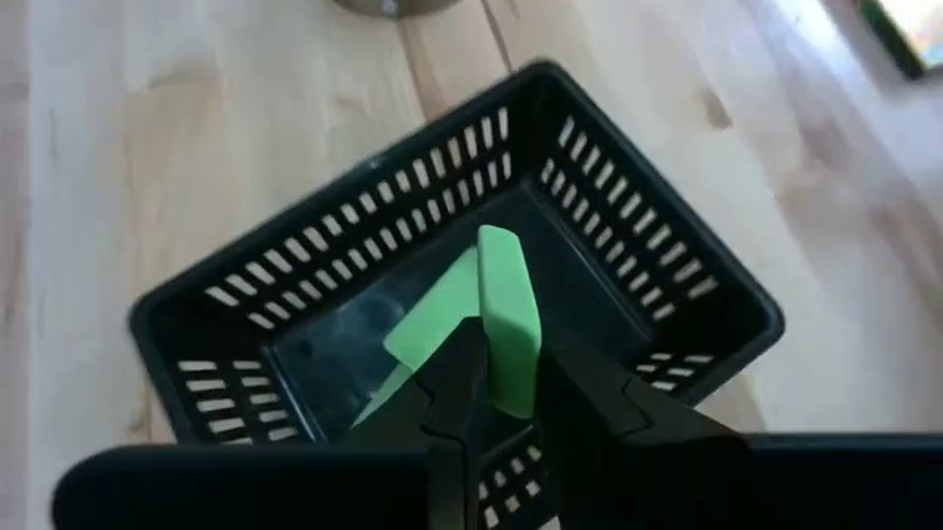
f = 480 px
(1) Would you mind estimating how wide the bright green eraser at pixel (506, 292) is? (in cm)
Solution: 1.1
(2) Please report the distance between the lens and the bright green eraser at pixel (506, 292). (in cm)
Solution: 10.4
